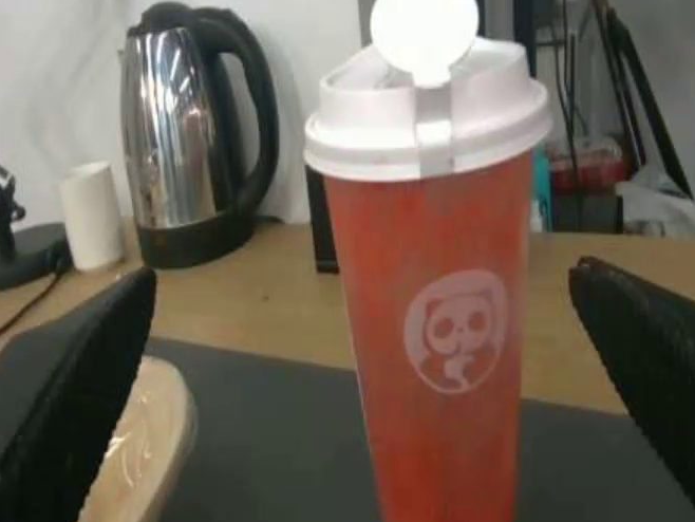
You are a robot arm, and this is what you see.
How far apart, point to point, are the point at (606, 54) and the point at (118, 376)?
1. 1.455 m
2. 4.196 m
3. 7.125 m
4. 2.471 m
4.
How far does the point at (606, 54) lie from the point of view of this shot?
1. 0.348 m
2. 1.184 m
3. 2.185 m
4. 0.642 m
3.
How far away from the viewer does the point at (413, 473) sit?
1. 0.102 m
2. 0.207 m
2.
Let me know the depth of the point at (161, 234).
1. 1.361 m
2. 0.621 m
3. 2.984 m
2.
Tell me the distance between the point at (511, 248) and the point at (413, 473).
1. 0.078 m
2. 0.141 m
1.
